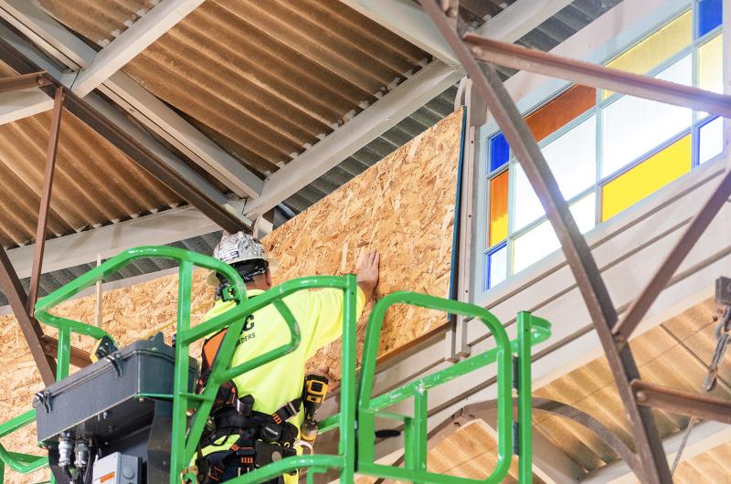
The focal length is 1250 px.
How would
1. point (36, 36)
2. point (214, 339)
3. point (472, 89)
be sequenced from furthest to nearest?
point (36, 36), point (472, 89), point (214, 339)

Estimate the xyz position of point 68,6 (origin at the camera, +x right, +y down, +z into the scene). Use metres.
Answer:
(-2.83, -2.24, 11.95)

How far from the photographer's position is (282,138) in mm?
12883

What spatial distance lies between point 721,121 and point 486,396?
2.49 m

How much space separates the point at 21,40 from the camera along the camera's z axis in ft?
40.6

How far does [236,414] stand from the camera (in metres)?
8.09

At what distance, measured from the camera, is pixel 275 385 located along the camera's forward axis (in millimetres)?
8289

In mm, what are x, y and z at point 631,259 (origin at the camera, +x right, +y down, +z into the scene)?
(1683, 113, 7922)

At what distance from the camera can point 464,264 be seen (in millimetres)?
9484

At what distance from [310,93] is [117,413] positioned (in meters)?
5.52

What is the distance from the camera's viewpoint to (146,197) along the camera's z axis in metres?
14.0

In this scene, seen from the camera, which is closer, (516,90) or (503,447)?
(503,447)

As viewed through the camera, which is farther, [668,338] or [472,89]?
[472,89]

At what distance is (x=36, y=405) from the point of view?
7773 millimetres

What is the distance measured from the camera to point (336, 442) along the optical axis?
10.0 meters

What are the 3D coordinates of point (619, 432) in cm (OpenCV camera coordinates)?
(179, 134, 883)

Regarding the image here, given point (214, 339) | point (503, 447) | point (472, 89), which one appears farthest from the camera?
point (472, 89)

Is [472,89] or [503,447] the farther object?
[472,89]

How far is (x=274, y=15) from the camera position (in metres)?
11.5

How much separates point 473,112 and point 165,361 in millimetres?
3780

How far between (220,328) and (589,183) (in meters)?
2.87

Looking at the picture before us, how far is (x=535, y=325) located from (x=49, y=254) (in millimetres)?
8714

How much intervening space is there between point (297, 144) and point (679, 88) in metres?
6.69
